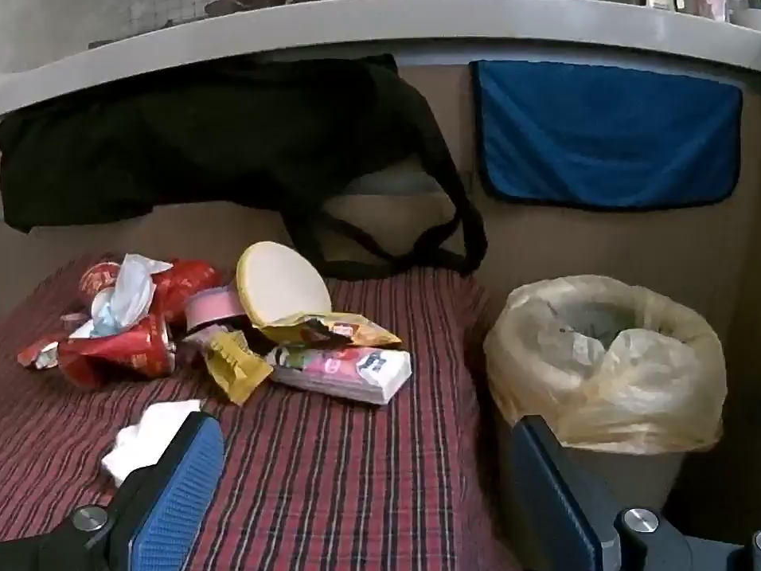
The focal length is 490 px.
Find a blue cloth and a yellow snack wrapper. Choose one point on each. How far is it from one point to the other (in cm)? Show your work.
Blue cloth: pixel (563, 136), depth ≈ 51.5 cm
Yellow snack wrapper: pixel (232, 362), depth ≈ 36.6 cm
Offset across the image ≈ 40.6 cm
Depth offset = 51.5 − 36.6 = 14.9 cm
Distance = √(offset across the image² + depth offset²) = √(40.6² + 14.9²) = 43.2 cm
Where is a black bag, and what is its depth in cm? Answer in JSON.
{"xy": [267, 136], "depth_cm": 54.7}
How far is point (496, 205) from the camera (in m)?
0.571
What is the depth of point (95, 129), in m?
0.583
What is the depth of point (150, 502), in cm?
7.8
